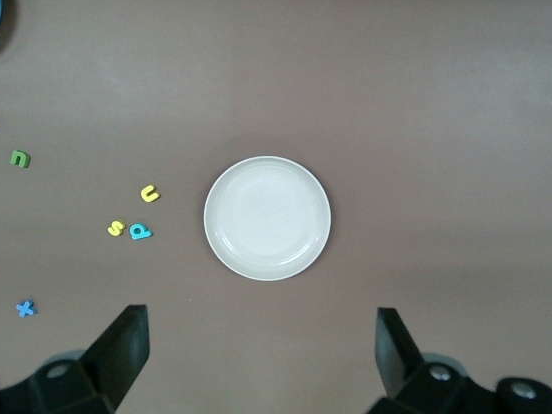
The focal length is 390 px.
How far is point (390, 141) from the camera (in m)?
0.61
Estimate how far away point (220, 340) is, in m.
0.65
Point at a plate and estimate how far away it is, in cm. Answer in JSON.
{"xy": [267, 211], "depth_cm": 62.0}
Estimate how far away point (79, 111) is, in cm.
61.7
